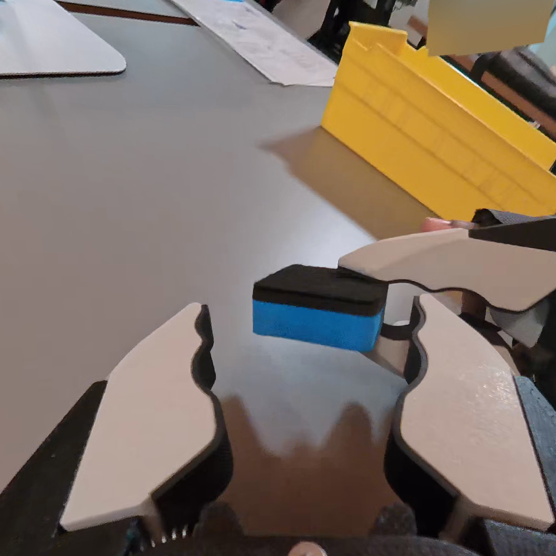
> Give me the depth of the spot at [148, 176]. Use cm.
Roughly 26.9 cm
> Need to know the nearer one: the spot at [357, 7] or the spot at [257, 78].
The spot at [257, 78]
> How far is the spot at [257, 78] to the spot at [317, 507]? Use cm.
Roughly 48.2 cm
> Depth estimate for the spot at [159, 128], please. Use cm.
Roughly 31.7 cm
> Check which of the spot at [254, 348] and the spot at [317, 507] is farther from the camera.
The spot at [254, 348]
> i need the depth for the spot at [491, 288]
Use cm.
Roughly 13.7 cm
